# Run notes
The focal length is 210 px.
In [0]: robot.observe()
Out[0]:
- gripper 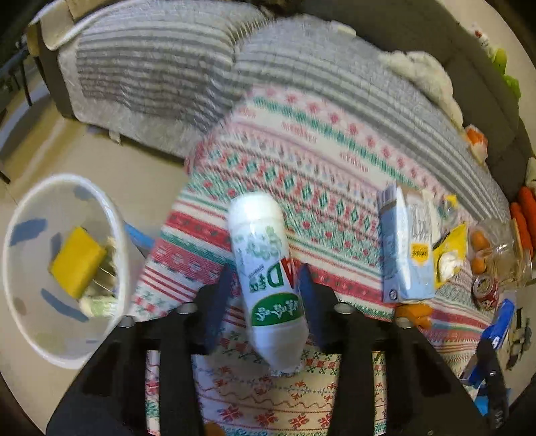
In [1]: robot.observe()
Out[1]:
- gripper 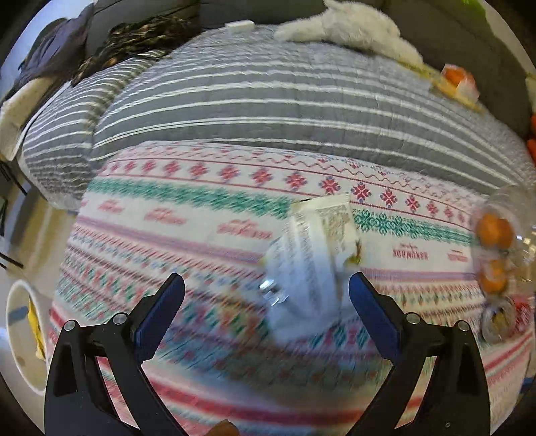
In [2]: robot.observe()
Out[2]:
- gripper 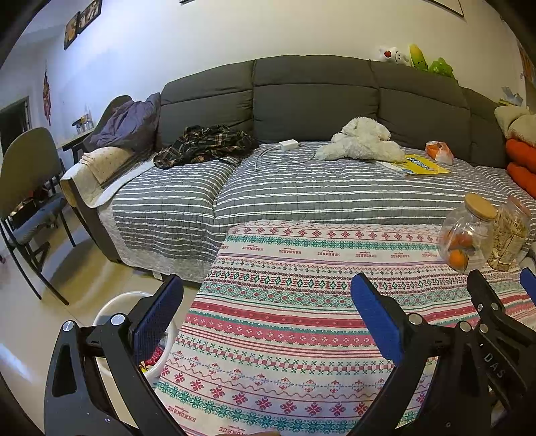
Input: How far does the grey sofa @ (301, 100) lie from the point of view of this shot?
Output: About 78.3 cm
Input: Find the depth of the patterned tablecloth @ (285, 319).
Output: About 26.7 cm
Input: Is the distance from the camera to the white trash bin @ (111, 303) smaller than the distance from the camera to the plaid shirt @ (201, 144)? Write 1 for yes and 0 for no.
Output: 1
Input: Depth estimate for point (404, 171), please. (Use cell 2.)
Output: About 46.4 cm
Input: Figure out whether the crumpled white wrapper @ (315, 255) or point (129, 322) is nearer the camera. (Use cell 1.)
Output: Point (129, 322)
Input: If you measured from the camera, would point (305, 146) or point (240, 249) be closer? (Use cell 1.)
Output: Point (240, 249)
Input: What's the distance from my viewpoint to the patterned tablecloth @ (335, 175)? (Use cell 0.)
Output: About 19.9 cm
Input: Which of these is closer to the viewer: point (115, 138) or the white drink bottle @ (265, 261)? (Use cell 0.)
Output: The white drink bottle @ (265, 261)
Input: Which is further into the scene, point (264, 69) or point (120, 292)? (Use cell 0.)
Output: Point (264, 69)
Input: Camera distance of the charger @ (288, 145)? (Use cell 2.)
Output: About 73.5 cm
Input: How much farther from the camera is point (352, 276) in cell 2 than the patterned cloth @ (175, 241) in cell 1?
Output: 16.6 cm
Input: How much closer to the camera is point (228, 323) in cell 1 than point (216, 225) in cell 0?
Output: 2.7 cm
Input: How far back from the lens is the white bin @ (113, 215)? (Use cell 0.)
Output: About 13.9 cm
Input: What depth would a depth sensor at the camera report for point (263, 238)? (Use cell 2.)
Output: About 40.5 cm
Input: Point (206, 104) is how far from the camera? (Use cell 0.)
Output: About 29.0 cm
